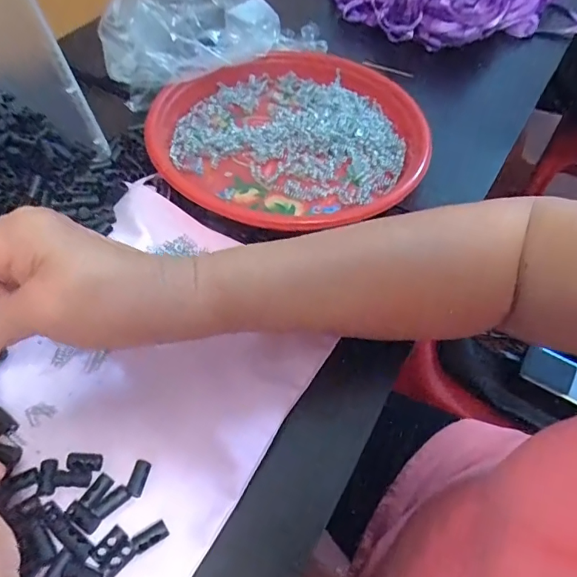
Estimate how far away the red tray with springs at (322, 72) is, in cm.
42.9
